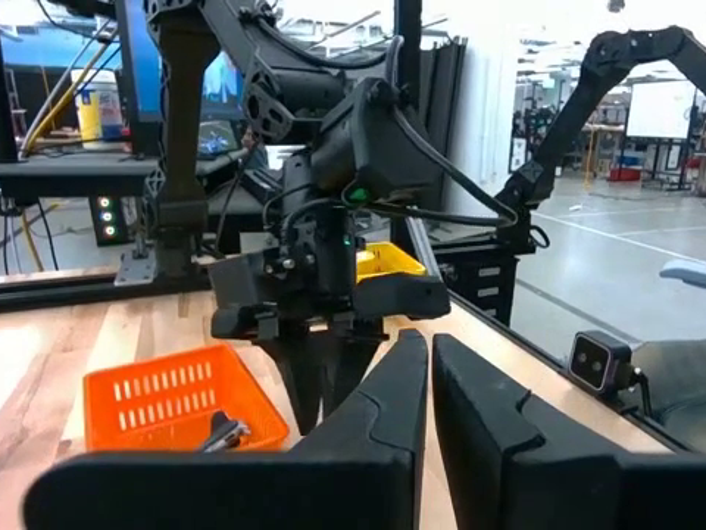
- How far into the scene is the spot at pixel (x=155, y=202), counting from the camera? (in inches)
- 25.1 inches, roughly.
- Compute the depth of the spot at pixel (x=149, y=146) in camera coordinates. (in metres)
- Looks like 0.910 metres.
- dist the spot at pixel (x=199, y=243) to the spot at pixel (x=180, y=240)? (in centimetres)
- Around 2.7 centimetres.
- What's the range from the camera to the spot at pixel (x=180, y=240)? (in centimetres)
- Maybe 67.6 centimetres.
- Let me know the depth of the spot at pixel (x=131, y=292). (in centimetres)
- Roughly 67.5 centimetres from the viewpoint.
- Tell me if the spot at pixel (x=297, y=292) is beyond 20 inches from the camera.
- Nope
